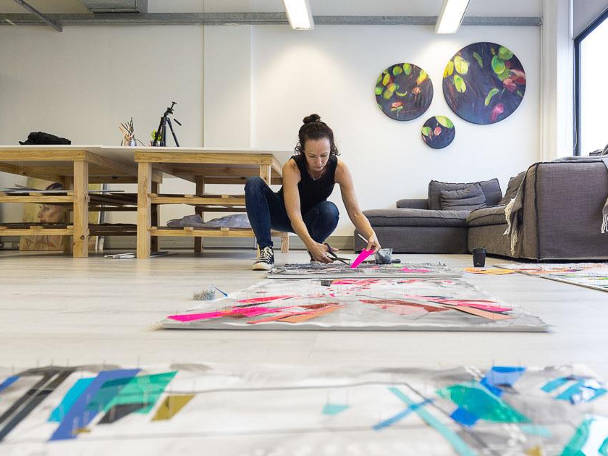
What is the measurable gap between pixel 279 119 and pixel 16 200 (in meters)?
3.10

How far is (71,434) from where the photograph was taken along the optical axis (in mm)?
406

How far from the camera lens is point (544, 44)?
551cm

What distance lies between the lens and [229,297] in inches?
51.2

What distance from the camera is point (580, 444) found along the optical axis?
38cm

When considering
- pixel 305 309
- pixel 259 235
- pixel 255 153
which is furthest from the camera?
pixel 255 153

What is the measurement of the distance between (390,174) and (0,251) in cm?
423

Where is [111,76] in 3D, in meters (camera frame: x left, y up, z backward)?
(2.22, 1.76, -5.88)

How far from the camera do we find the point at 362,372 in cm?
57

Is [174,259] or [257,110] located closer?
[174,259]

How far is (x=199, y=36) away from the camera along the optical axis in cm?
582

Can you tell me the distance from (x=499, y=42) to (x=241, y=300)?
5463 mm

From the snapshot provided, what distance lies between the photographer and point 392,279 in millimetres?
1673

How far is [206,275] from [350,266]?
1.99ft

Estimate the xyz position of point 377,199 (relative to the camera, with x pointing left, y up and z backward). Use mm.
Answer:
(-841, 327, -5750)

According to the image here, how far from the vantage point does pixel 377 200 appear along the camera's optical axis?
5.75 m

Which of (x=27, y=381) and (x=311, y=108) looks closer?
(x=27, y=381)

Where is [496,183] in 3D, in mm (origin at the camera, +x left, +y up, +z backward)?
(-2072, 478, -5373)

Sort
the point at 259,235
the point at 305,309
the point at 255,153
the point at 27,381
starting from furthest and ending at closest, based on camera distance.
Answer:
the point at 255,153
the point at 259,235
the point at 305,309
the point at 27,381

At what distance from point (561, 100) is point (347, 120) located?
2.27 metres

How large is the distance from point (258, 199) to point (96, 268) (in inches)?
34.2

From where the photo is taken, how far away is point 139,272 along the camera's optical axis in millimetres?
2216

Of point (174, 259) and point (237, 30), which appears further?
point (237, 30)
